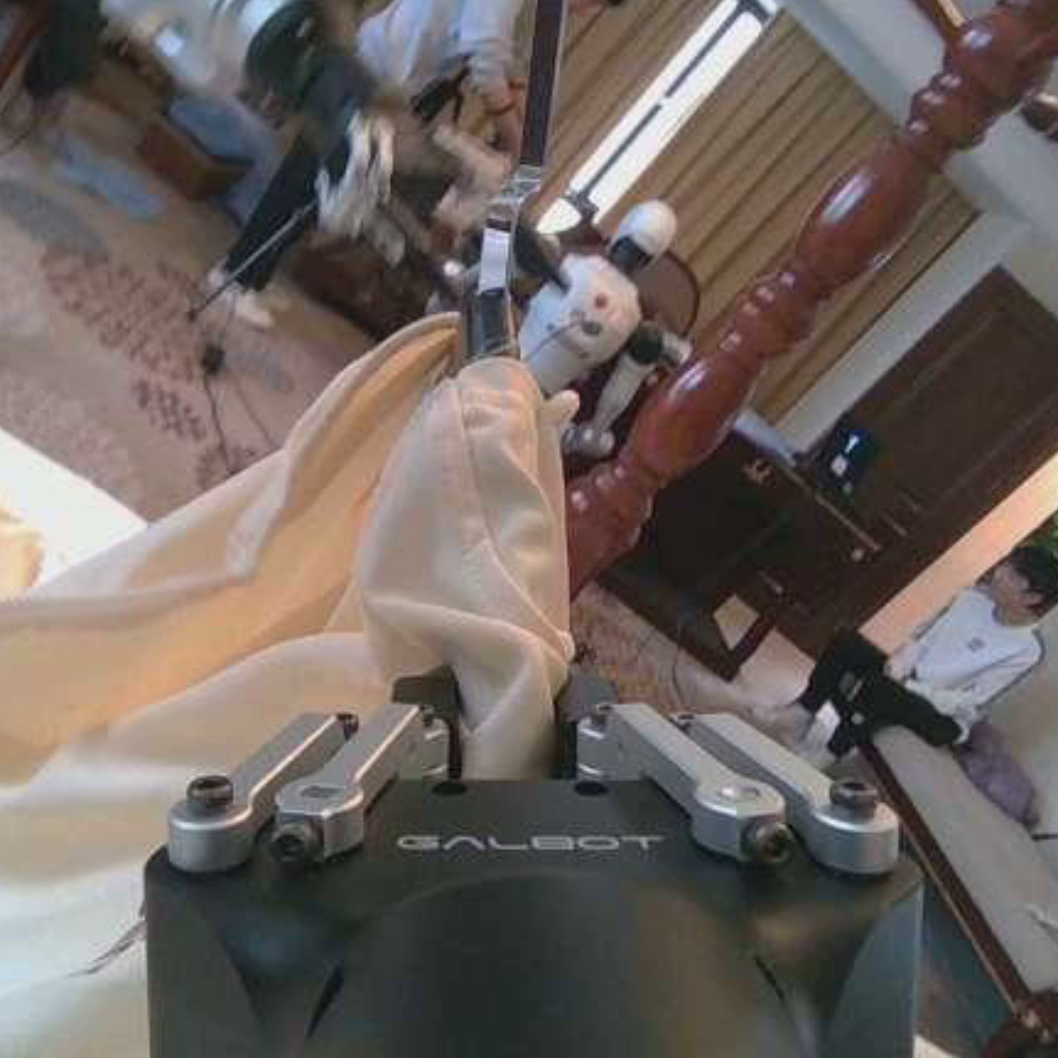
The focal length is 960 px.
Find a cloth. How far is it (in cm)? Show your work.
Pixel: (961, 664)
Edge pixels: (924, 696), (1003, 623)
Apparent size = √((1003 − 924)² + (696 − 623)²) = 108 px
Actual size ≈ 38.4 cm
Distance from the camera = focal length × actual size ÷ apparent size = 960 × 38.4 ÷ 108 = 341.3 cm
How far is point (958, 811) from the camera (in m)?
3.086
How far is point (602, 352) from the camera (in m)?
2.753
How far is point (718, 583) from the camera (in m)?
3.853
